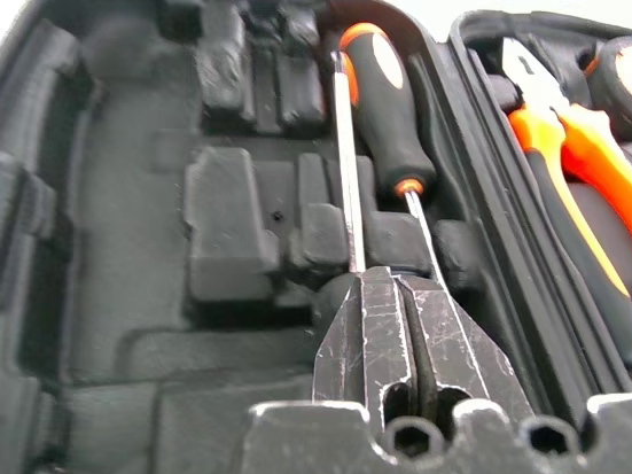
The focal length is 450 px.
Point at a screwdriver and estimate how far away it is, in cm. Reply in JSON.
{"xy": [382, 88], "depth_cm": 16.9}
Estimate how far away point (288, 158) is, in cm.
16.2
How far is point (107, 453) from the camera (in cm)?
9.7
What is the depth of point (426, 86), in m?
0.176
